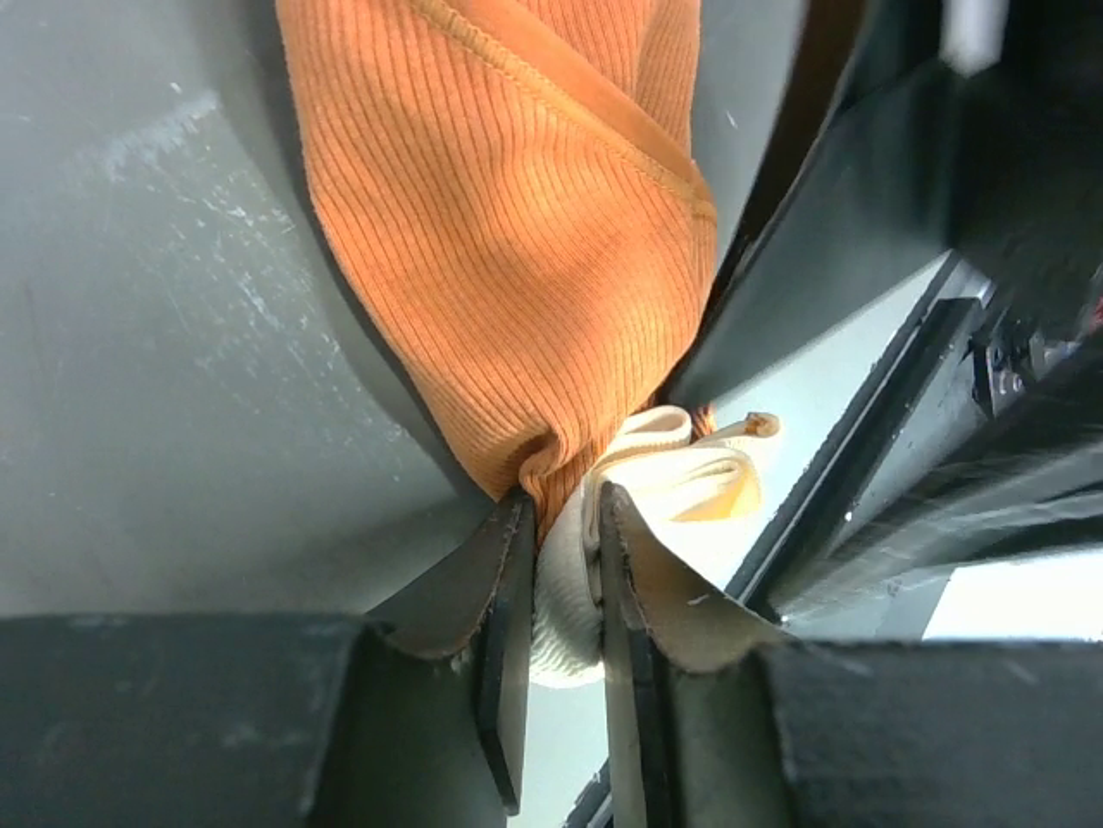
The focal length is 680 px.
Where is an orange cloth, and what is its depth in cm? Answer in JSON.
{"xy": [510, 194], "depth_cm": 11.5}
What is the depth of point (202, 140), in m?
0.101
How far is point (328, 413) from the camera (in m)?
0.120
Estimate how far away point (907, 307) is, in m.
0.281
